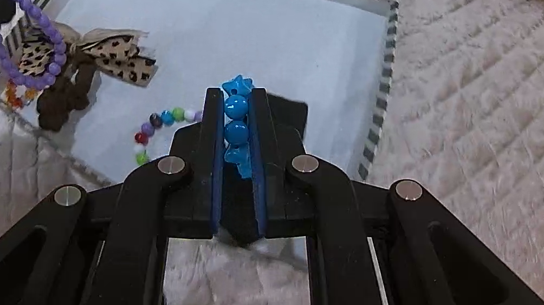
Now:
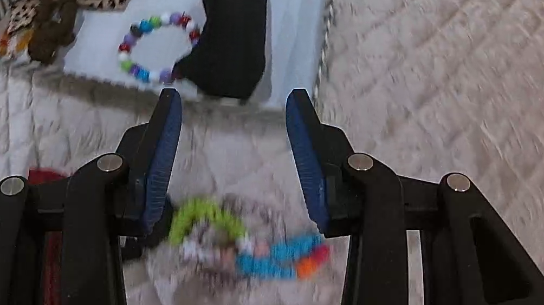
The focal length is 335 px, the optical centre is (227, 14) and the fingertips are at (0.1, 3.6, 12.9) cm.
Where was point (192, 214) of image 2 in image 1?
out of view
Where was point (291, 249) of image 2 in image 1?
out of view
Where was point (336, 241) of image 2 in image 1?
out of view
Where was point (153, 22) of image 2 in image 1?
[176, 115]
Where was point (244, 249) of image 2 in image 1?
out of view
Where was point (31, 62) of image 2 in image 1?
[37, 124]
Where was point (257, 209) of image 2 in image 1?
out of view
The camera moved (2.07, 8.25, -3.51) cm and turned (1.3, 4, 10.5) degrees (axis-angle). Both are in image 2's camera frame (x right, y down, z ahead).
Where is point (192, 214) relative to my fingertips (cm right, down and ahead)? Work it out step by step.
Same point in image 1: out of view, so can't triangulate
Depth by eye ~ 17.0 cm
Right of the camera ~ -2.1 cm
Down from the camera ~ 11.7 cm
Offset = (right, down, depth) - fingertips = (-2.1, 11.7, 17.0) - (0.1, 3.6, 12.9) = (-2.2, 8.1, 4.1) cm
Between the fingers? no
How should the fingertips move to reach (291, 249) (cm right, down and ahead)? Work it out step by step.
Same point in image 1: out of view, so can't triangulate
Depth by eye ~ 14.6 cm
Right of the camera ~ 3.4 cm
Down from the camera ~ 12.7 cm
Offset = (right, down, depth) - fingertips = (3.4, 12.7, 14.6) - (0.1, 3.6, 12.9) = (3.3, 9.1, 1.7) cm
Between the fingers? no
